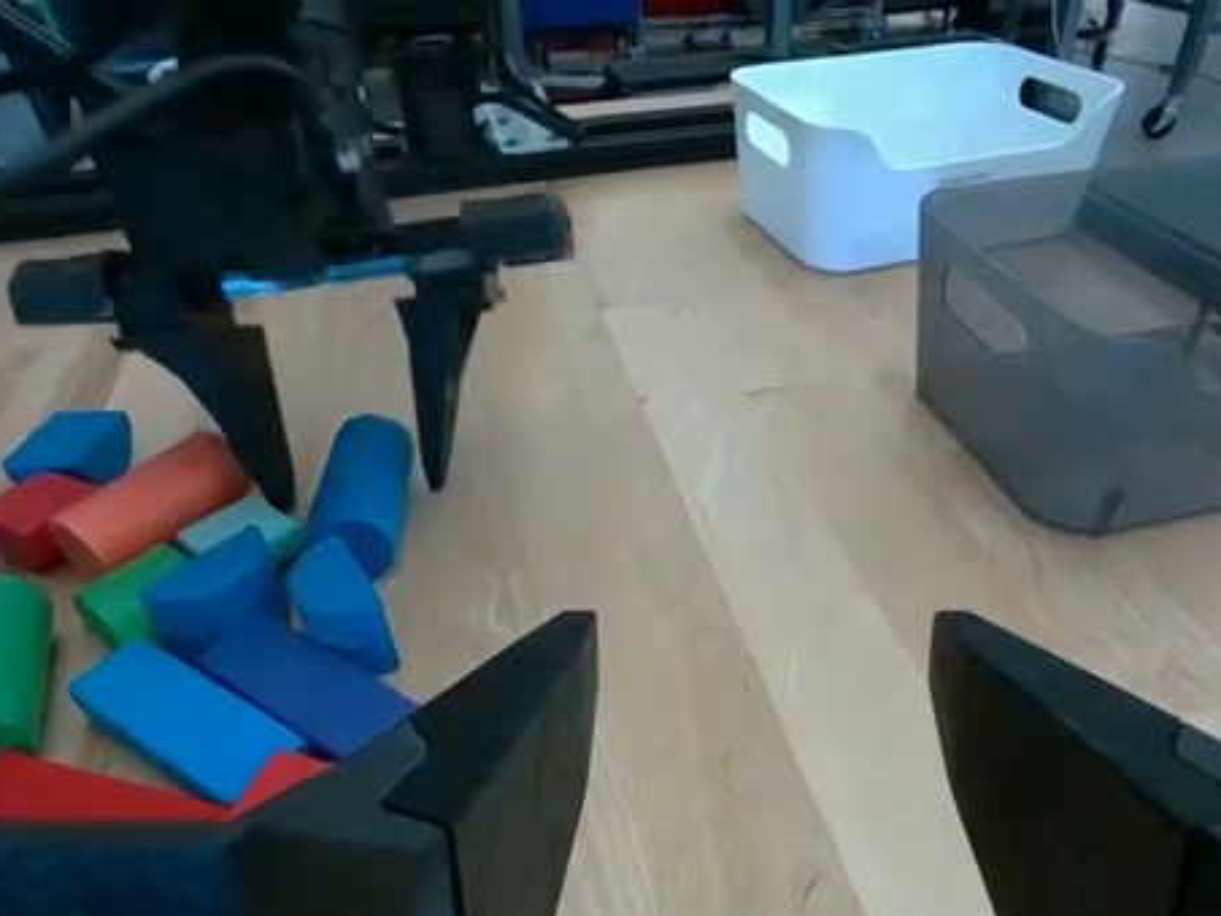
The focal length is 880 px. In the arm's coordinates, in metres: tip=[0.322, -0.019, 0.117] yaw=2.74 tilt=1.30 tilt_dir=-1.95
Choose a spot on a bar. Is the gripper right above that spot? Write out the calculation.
Bar: at (360, 487)
Going straight down, the gripper lands: below the picture
Error right in the picture ≈ -0.128 m
Error up in the picture ≈ 0.167 m
Picture right, in the arm's axes = (cos(yaw), sin(yaw)) = (cos(2.74), sin(2.74)) = (-0.920, 0.391)
Picture up, in the arm's axes = (-sin(yaw), cos(yaw)) = (-0.391, -0.920)
Move = error right * picture right + error up * picture up = -0.128 * (-0.920, 0.391) + 0.167 * (-0.391, -0.920) = (0.052, -0.204) m
Target = tip + move = (0.322, -0.019) + (0.052, -0.204) = (0.374, -0.223) m
Distance to move = sqrt(0.052^2 + (-0.204)^2) = 0.211 m
Lined up (within 0.02 m)? 0.211 >= 0.02, so no
